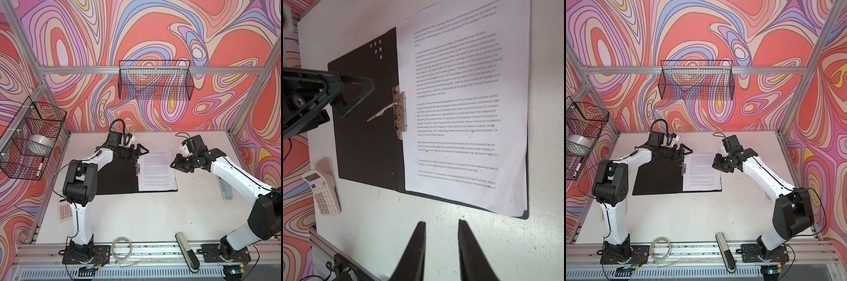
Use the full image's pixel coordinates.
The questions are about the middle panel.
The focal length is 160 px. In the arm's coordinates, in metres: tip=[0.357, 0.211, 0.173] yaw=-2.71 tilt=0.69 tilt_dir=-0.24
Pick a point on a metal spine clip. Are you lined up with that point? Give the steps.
Metal spine clip: at (399, 111)
Going straight down, the gripper lands at: (497, 171)
Error right in the image ≈ -0.190 m
Error up in the image ≈ 0.090 m
Image right, in the arm's axes = (cos(yaw), sin(yaw)) = (cos(-2.71), sin(-2.71)) = (-0.908, -0.418)
Image up, in the arm's axes = (-sin(yaw), cos(yaw)) = (0.418, -0.908)
Move = error right × image right + error up × image up = -0.190 × (-0.908, -0.418) + 0.090 × (0.418, -0.908) = (0.210, -0.002) m
Goal = tip + move = (0.357, 0.211) + (0.210, -0.002) = (0.567, 0.209) m
Distance to move = √(0.210² + (-0.002)²) = 0.210 m
Lined up (within 0.02 m)? 0.210 ≥ 0.02, so no
